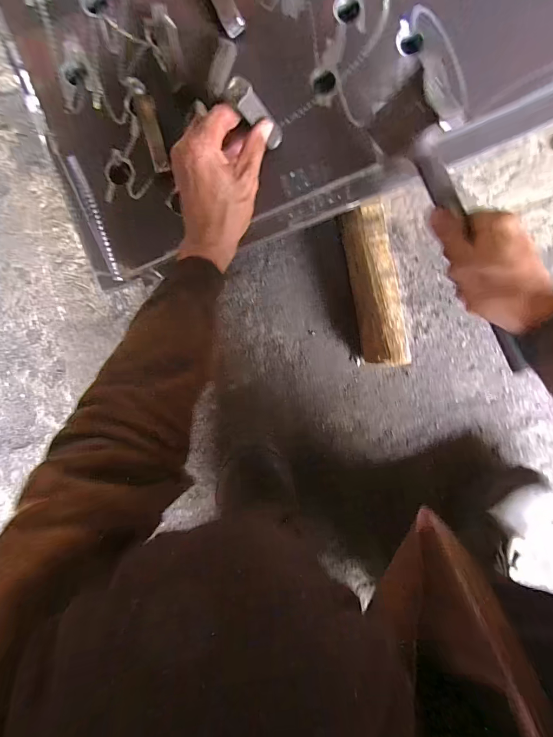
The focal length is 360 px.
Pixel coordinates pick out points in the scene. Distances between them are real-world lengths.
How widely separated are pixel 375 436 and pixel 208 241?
356 mm

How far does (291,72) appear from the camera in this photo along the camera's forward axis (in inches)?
14.90

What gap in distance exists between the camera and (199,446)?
527 millimetres

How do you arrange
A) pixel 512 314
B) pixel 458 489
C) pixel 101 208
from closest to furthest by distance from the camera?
pixel 512 314
pixel 101 208
pixel 458 489

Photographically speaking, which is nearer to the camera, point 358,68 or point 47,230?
point 358,68

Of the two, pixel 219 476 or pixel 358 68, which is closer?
pixel 358 68

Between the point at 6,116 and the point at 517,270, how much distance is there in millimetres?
657

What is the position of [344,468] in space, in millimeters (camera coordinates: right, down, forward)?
(100, 146, 522)

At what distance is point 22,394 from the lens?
20.39 inches

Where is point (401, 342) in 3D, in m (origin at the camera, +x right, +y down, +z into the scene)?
(0.158, -0.032, 0.451)

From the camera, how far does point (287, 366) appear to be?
0.517 m

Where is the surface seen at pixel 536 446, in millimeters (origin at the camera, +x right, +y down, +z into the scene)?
(382, 115, 526)

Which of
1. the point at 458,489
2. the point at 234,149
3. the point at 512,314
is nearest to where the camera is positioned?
the point at 512,314

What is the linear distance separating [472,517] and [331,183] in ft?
1.473

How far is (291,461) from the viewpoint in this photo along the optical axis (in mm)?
515

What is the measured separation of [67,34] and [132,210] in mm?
186

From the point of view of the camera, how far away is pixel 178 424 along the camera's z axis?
28.4 cm

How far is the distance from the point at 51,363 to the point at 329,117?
48.0 centimetres

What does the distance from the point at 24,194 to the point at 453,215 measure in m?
0.545

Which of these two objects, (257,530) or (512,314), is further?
(257,530)

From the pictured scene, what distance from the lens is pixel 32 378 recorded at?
0.515 m

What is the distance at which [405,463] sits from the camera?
0.521 metres

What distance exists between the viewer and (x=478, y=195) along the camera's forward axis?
496mm
